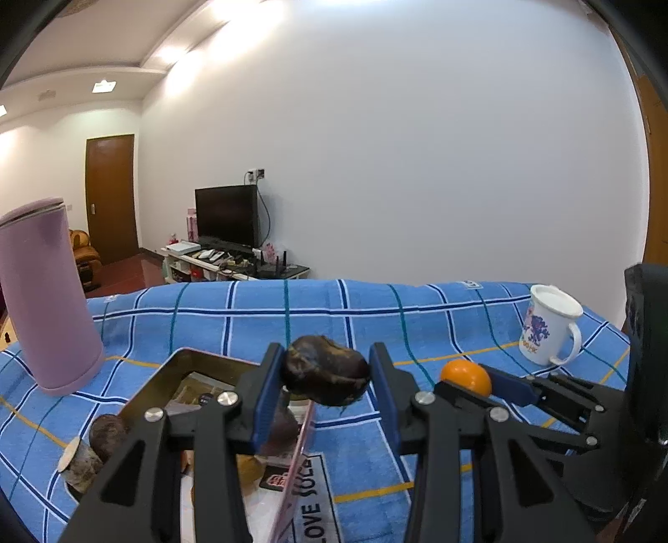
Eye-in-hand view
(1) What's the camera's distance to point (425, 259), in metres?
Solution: About 1.25 metres.
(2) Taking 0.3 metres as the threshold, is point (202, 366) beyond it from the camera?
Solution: Nope.
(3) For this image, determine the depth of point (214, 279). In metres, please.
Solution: About 1.69 metres.
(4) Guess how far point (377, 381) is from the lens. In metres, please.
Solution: About 0.10 metres.
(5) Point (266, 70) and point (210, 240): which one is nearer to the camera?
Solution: Point (266, 70).
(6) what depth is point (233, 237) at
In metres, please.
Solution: About 1.78 metres.
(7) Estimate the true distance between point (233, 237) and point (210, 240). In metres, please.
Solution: About 0.32 metres.
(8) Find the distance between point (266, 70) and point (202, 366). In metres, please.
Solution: About 2.05 metres.
